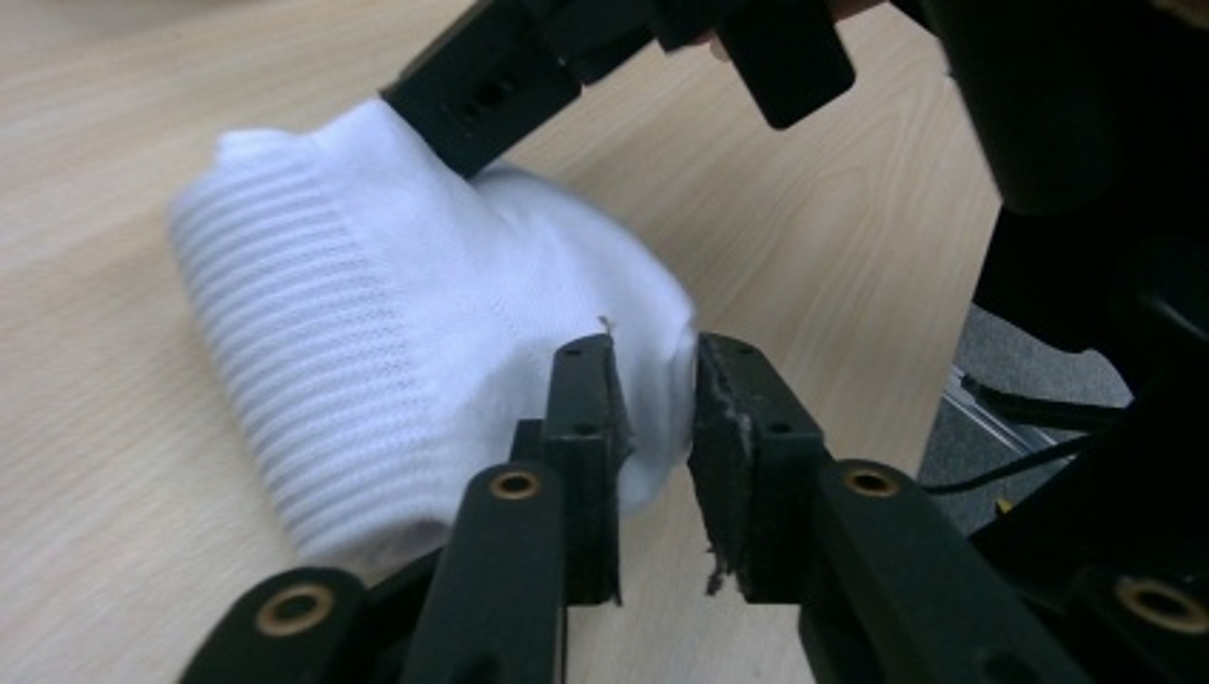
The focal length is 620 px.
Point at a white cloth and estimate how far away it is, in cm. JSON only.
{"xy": [397, 283], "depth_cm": 11.1}
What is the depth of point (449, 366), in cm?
9.3
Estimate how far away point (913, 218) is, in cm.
25.8
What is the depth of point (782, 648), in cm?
14.3
